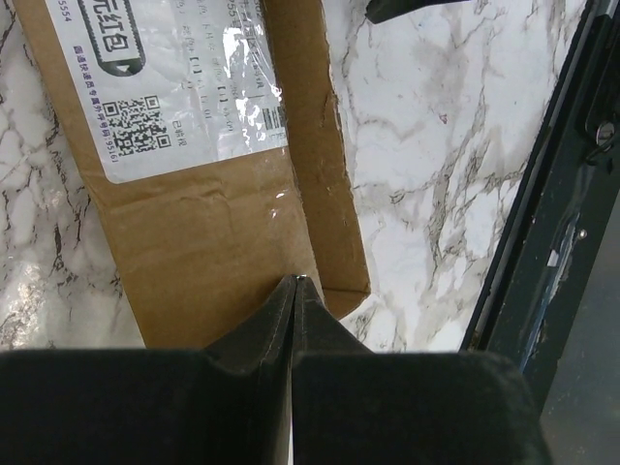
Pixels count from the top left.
<question>If the two vertical halves of the frame changed places, would the part of the box at pixel <205, 228> be found to the right of the centre line?</question>
<answer>yes</answer>
<question>Suppose someone pokes the box at pixel <205, 228> so it slides left in the picture; does it go toward the centre or away from the centre of the frame?</question>
<answer>away from the centre</answer>
